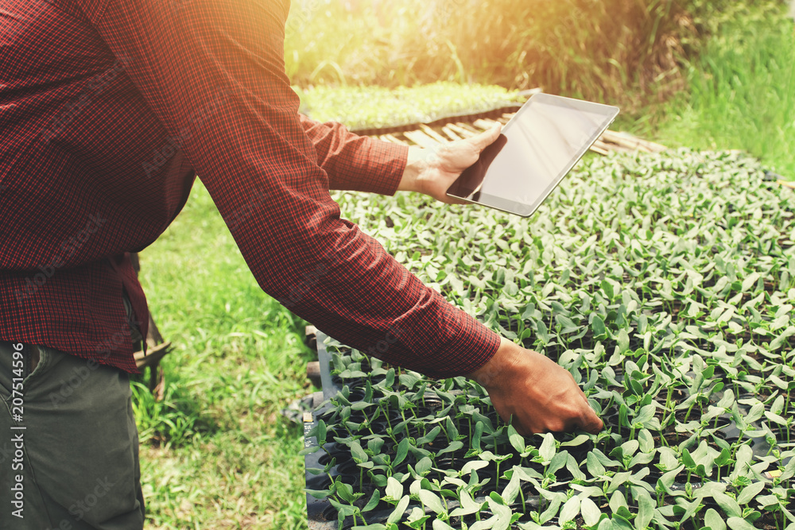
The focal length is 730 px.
Operator: The tablet computer is how far from the camera? Roughly is fine.
Robot: ~92 cm.
